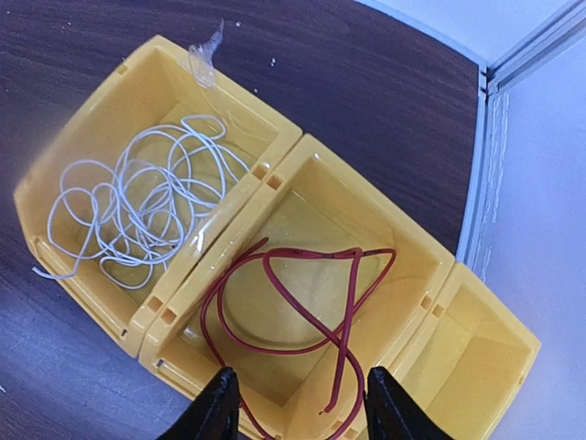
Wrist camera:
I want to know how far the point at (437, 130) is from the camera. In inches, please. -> 10.9
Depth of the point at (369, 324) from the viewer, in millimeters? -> 203
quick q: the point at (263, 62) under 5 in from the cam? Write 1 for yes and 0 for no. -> 0
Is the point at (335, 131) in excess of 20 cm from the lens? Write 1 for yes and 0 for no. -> 1
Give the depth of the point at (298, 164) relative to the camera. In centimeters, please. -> 16.5
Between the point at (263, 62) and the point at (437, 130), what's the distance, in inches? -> 7.0
